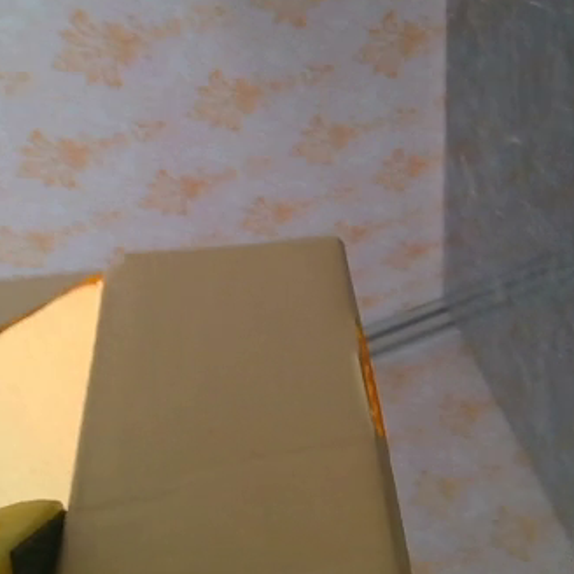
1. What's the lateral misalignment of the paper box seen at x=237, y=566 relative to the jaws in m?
Left by 0.011 m.
